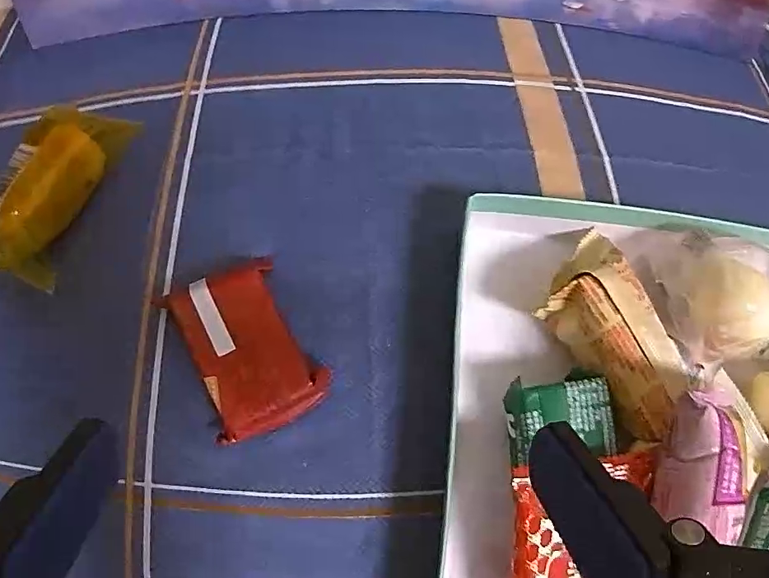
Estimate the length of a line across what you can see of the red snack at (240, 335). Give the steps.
Actual size ≈ 7.2 cm
Opposite edges: (211, 272), (282, 425)
Apparent size = sqrt((282 - 211)^2 + (425 - 272)^2) = 169 px
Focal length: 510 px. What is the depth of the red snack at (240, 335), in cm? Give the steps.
Distance from the camera = focal length * actual size / apparent size = 510 * 7.2 / 169 = 21.7 cm
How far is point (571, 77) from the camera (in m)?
0.277
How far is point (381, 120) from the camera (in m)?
0.272
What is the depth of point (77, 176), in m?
0.246
